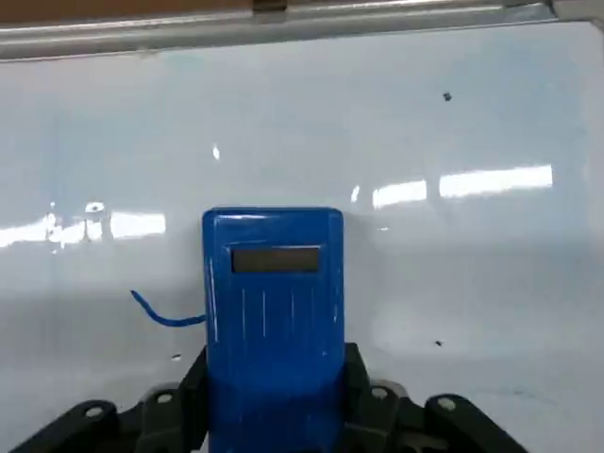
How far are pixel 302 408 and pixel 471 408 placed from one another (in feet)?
0.182

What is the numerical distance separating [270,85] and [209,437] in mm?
149

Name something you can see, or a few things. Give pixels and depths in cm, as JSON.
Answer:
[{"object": "blue stroke", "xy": [165, 321], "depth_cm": 16.7}]

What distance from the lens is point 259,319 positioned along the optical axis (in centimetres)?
12.4

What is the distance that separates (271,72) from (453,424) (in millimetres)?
157

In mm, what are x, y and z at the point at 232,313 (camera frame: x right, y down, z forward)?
(-24, 29, 123)

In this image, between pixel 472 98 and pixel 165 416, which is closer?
pixel 165 416

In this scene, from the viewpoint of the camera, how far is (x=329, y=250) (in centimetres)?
12.4

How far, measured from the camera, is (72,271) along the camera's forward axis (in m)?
0.169

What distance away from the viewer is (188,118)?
172mm

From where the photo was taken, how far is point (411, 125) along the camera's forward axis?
0.171 metres

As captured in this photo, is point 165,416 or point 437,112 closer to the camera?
point 165,416

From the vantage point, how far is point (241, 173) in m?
0.171

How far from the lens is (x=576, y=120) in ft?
0.555

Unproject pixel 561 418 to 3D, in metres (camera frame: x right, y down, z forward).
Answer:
(0.115, 0.085, 0.162)

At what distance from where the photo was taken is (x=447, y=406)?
9.8cm

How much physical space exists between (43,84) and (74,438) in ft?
0.531
